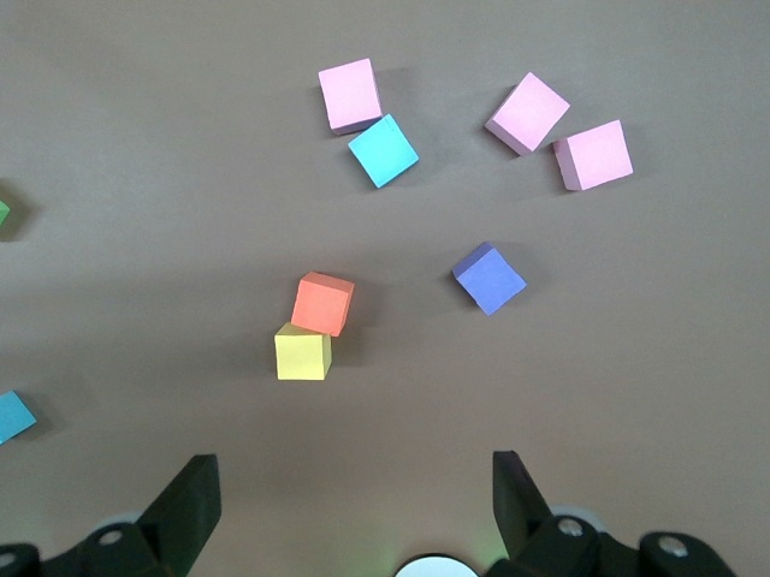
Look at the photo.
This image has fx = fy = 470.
If the carried block near x=485, y=275 were packed so it is in the same image column as the orange block near x=321, y=303, would that mean pushing it left?
Yes

Measuring in pixels up from the bottom edge of the photo, is the orange block near x=321, y=303 at a lesser height than the light blue block near x=383, y=150?
Yes

If you crop this photo a little at a time from the bottom edge, which of the light blue block near x=383, y=150 or the orange block near x=321, y=303 gets cut off first?
The orange block

If the left side of the image is trimmed away right up to the gripper, is the carried block near x=485, y=275 removed?
No

